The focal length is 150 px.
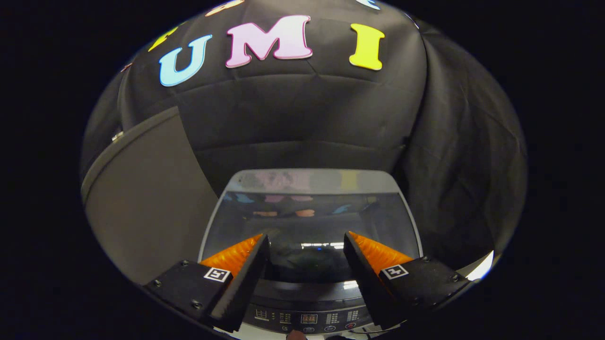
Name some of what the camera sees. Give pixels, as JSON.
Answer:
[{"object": "plain grey panel", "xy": [142, 202]}, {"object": "control panel", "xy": [307, 318]}, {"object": "washing machine", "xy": [309, 265]}, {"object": "dark glass lid", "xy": [309, 222]}]

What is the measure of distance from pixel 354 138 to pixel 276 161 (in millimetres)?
412

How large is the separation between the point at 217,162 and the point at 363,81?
84.8cm

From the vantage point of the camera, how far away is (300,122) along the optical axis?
637 mm

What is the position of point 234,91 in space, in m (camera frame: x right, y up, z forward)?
(-0.298, 0.407, 0.502)

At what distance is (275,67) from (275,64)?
0.016m

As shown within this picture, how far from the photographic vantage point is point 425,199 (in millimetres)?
610

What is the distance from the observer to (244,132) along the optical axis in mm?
645

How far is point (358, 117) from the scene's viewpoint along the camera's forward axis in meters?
0.630

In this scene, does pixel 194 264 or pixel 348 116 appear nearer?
pixel 194 264

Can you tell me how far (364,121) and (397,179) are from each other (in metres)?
0.470

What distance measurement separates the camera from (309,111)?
23.75 inches

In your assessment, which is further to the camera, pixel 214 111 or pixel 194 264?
pixel 214 111

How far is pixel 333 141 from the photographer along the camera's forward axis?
716mm

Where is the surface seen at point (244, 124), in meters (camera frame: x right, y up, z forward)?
(-0.272, 0.265, 0.616)

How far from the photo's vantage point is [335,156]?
0.775m

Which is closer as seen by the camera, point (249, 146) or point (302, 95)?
point (302, 95)

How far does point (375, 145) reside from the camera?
744mm
